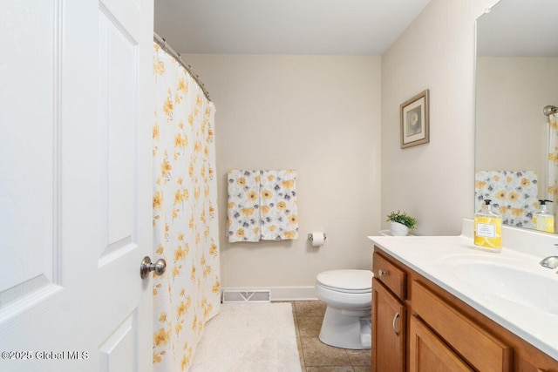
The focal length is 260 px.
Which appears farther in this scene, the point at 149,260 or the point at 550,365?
the point at 149,260

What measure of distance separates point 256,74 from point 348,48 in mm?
871

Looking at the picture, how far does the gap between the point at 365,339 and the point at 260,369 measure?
0.75 meters

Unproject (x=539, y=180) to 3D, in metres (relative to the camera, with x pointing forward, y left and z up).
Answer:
(1.02, -1.04, 0.02)

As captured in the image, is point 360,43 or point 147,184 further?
point 360,43

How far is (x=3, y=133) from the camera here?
361mm

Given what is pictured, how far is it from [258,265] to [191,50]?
2118 millimetres

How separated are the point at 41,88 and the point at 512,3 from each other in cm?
176

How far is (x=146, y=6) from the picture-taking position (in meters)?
0.83

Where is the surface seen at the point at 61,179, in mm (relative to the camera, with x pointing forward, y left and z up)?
(460, 390, 11)

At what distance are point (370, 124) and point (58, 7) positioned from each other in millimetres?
2430

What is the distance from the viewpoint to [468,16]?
4.54 feet

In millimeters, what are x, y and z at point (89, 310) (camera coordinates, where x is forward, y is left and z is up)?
(530, 392, -257)

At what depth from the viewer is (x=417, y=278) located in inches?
38.7

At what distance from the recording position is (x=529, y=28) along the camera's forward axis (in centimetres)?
109

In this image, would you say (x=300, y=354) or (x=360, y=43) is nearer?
(x=300, y=354)

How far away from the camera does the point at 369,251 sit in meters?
2.51

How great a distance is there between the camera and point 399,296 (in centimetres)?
109

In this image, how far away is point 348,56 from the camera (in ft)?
8.10

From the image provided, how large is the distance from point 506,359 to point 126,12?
4.20 feet

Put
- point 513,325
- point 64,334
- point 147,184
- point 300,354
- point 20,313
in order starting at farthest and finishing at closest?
point 300,354
point 147,184
point 513,325
point 64,334
point 20,313

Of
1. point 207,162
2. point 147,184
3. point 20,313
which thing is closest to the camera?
point 20,313

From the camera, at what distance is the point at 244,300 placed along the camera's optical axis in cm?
244
